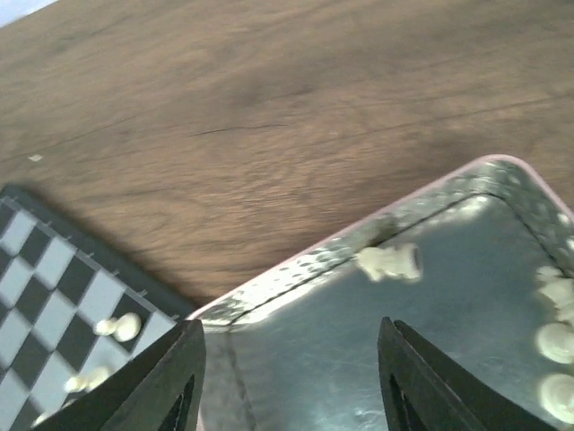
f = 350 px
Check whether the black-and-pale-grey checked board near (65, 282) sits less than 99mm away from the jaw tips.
no

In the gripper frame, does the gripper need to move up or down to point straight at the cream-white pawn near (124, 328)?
down

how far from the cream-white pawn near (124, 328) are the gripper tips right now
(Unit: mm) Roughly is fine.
161mm

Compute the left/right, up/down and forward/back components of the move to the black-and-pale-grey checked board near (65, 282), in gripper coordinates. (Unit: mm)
left 168mm / down 84mm / forward 140mm

